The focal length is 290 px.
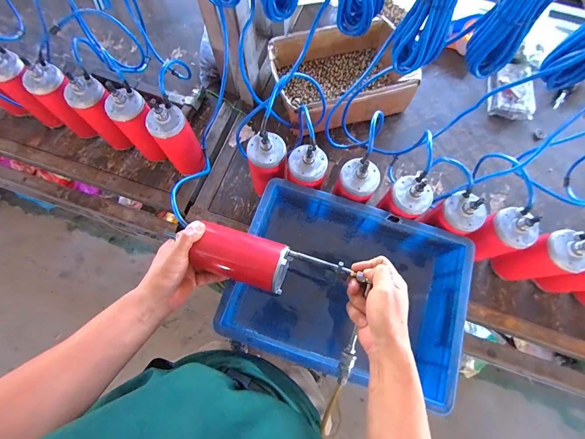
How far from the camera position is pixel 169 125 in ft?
1.882

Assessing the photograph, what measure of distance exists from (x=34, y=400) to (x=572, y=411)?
76.23 inches

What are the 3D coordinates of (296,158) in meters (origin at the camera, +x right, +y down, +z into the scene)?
(0.008, -0.115, 0.554)

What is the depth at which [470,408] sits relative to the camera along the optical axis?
1.263m

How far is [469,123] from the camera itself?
77.1 cm

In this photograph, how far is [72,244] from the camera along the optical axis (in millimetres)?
1437

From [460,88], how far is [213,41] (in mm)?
682

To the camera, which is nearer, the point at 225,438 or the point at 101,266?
the point at 225,438

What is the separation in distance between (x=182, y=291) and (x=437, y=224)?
1.591 ft

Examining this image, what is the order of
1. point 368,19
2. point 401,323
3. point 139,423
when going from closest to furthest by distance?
1. point 139,423
2. point 401,323
3. point 368,19

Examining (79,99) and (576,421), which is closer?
(79,99)

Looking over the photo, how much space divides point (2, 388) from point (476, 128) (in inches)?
40.04

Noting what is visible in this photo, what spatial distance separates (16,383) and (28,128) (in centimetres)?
77.2

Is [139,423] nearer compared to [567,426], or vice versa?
[139,423]

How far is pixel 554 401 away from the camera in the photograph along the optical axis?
131.3cm

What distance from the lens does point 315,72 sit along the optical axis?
80.6 cm

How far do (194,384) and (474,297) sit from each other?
0.587 m

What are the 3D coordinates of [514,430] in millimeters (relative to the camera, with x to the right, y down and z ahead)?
(952, 902, 1252)

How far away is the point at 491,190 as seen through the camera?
0.721 meters

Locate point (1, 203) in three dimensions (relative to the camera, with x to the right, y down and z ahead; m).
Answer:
(-1.427, -0.080, 1.437)

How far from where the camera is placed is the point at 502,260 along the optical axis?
64.4 cm

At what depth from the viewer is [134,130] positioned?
63.4cm

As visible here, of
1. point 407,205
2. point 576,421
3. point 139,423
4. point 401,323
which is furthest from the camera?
point 576,421
